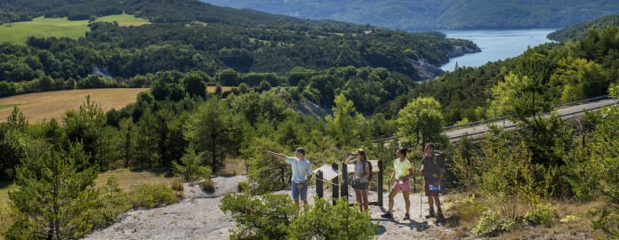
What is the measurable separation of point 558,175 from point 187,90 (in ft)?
236

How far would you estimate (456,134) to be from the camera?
36.9 meters

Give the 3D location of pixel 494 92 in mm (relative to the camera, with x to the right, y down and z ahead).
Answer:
(20754, -3136, 54125)

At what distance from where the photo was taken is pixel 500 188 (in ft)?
35.6

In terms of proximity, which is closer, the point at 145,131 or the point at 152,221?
the point at 152,221

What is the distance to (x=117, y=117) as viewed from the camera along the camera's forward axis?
2168 inches

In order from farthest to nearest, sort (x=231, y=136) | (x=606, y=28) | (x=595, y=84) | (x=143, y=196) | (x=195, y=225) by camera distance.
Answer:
1. (x=606, y=28)
2. (x=595, y=84)
3. (x=231, y=136)
4. (x=143, y=196)
5. (x=195, y=225)

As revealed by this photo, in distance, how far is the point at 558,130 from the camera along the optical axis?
13320 millimetres

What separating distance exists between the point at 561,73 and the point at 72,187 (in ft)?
200

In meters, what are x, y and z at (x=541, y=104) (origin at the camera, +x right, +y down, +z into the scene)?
(6.51, -0.44, 13.59)

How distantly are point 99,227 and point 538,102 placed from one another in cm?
1329

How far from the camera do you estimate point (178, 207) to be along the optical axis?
16719mm

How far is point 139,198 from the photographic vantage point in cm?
1702

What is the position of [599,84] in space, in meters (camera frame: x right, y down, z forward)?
(28.84, -3.49, 48.03)

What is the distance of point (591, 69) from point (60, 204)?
52.8 metres

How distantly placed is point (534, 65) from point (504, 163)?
557 cm

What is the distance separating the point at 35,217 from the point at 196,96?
2535 inches

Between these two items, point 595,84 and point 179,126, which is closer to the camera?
point 179,126

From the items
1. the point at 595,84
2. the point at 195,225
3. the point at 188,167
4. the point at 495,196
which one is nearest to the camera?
the point at 495,196

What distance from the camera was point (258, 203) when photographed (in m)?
8.83

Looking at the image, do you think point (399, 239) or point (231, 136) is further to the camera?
point (231, 136)

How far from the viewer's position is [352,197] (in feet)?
53.5

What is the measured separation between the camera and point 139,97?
70125mm
